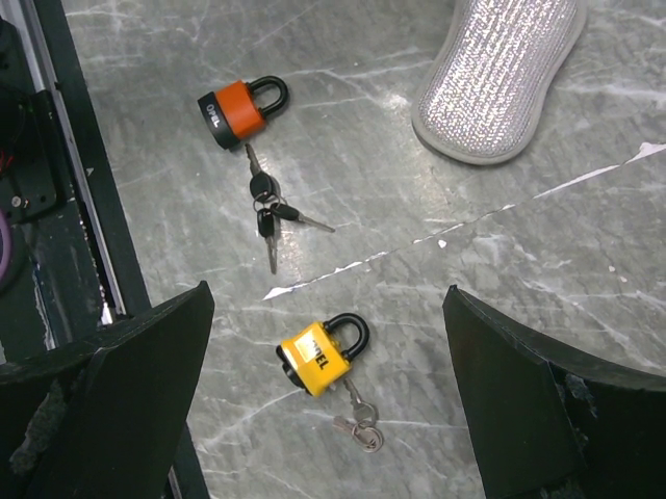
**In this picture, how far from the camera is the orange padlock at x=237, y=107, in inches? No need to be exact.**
13 inches

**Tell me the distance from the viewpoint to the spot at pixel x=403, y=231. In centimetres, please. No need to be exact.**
32 centimetres

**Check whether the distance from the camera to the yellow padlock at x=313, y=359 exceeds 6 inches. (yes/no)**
yes

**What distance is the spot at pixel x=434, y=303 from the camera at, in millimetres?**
317 millimetres

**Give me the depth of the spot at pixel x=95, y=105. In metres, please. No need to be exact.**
0.39 metres

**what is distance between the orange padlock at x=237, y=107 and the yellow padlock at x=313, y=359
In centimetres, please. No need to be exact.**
21 centimetres

